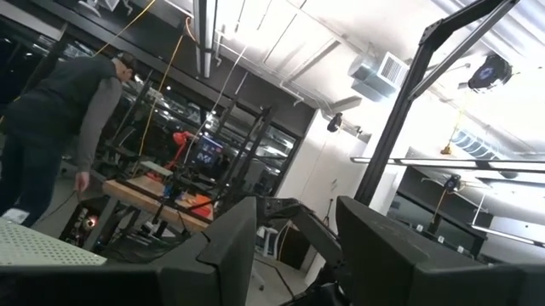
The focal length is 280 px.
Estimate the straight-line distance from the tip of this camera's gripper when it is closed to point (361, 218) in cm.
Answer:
3.2

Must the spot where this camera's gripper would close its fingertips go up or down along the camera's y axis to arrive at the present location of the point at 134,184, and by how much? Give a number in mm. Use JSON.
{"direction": "down", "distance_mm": 186}

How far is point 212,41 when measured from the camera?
308.3 cm

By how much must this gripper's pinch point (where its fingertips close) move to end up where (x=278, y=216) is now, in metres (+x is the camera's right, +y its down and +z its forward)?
(-0.002, 0.105, 0.454)

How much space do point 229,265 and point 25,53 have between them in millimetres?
5562

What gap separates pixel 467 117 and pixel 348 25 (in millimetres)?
1894

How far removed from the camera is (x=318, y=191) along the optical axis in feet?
16.056

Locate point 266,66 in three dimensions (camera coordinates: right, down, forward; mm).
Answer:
(-122, -1495, 4626)

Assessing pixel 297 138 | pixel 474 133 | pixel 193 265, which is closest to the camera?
pixel 193 265

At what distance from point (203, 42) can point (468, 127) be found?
3.324 metres

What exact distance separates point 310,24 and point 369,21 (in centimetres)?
72.0

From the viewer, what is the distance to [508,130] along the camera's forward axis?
3303 millimetres

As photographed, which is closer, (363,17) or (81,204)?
(81,204)

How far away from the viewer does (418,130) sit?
12.083 ft

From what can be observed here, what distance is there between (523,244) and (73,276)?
6.608 metres

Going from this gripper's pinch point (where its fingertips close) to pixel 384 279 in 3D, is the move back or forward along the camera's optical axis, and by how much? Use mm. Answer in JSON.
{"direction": "back", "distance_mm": 40}

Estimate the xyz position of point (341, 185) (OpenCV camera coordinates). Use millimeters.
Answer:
(1195, 537, 4944)

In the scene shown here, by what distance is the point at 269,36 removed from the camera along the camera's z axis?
378.6 centimetres

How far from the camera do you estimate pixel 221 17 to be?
3.886 m

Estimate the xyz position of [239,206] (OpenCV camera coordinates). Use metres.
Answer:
(-0.011, 0.016, 0.090)

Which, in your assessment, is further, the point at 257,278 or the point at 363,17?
the point at 257,278

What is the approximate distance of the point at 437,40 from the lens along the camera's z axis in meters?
0.772

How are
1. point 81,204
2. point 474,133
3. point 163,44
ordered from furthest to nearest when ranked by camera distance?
1. point 163,44
2. point 474,133
3. point 81,204

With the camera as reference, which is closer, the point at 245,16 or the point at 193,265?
the point at 193,265

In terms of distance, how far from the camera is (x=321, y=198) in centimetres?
488.3

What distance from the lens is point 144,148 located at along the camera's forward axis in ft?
13.773

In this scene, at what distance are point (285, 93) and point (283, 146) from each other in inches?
38.50
